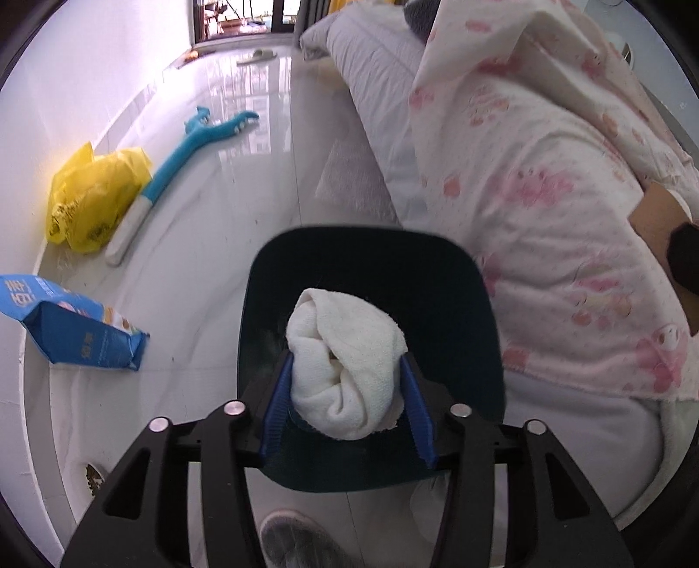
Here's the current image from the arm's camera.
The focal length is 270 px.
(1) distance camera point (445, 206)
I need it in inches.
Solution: around 10.8 inches
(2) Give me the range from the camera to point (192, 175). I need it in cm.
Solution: around 59.8 centimeters
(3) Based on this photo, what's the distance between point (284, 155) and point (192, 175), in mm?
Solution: around 268 millimeters
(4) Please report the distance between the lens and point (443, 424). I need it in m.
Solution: around 0.073 meters
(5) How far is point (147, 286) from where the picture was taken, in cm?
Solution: around 45.8 centimeters
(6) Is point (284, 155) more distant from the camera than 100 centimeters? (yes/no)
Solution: no
